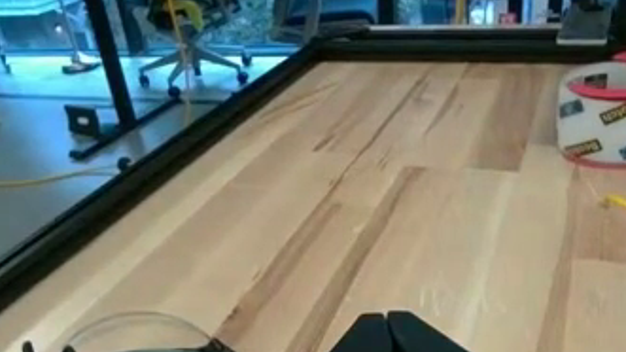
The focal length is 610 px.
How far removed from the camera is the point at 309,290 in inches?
14.05

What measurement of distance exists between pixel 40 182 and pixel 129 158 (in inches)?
16.11

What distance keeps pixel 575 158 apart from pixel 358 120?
20.9 centimetres

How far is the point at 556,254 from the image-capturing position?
1.183 feet

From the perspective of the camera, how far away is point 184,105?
11.474 ft

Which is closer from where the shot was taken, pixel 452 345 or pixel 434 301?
pixel 452 345

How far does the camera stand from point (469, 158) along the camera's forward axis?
494 mm

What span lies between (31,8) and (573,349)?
4.94 metres

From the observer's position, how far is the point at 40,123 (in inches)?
140.78

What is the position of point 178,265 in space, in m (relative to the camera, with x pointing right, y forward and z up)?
(-0.087, 0.397, -0.059)

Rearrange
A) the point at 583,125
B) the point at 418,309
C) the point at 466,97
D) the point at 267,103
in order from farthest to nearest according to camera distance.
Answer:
1. the point at 267,103
2. the point at 466,97
3. the point at 583,125
4. the point at 418,309

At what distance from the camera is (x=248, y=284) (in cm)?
37.0

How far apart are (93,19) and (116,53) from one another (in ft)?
0.67

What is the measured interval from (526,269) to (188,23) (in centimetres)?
320.2

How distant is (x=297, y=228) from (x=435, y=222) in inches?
3.71

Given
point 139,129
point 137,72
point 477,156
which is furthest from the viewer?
point 137,72

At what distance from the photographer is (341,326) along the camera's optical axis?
12.77 inches

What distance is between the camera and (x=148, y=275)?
0.39 metres

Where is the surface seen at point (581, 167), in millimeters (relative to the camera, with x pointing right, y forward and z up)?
(201, 458, 6)

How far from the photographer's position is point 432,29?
823 mm

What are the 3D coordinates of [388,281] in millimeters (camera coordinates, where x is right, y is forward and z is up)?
(45, 356, -62)

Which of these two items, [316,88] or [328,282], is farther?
[316,88]

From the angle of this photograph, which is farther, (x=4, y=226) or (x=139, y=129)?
(x=139, y=129)
